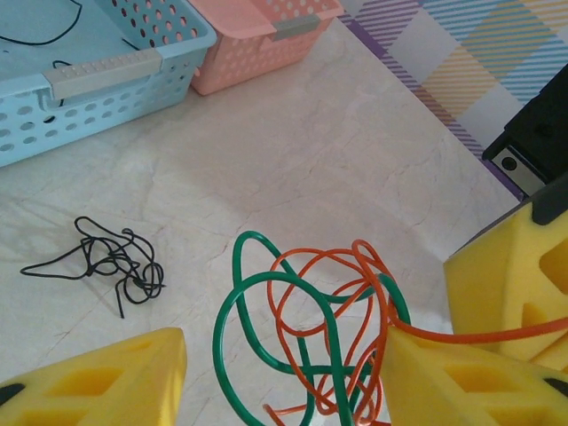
The blue basket at pixel x=98, y=75 — how much sideways and how much up or down to line up? Answer in inches. Return JSON. Positive means right and up. -> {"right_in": -4.6, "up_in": 2.2}
Operator question: is the pink basket at pixel x=257, y=40 on the right of the gripper? Return JSON. -> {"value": false}
For the pink basket at pixel x=257, y=40, give the up-or-down offset from the gripper's boresight in the wrist image. Answer in inches. Return JSON. Positive means up. -> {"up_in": 3.0}
Depth reading at the blue basket at pixel x=98, y=75? Answer in inches. Return JSON. -> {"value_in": 8.7}
